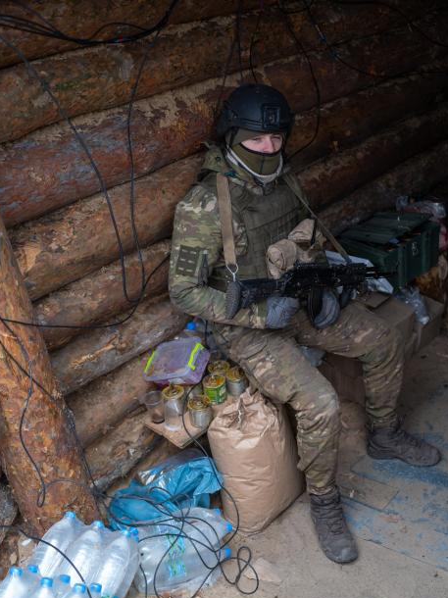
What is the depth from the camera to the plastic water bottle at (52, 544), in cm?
347.7
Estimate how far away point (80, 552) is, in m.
3.428
